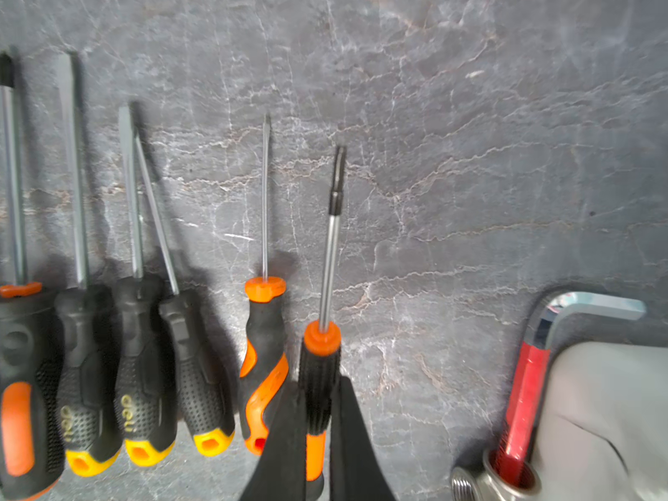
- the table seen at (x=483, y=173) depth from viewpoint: 14cm
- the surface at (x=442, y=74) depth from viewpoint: 13cm
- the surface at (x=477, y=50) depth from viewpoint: 13cm
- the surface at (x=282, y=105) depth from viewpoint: 13cm
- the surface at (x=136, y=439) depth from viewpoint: 13cm
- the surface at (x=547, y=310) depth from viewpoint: 15cm
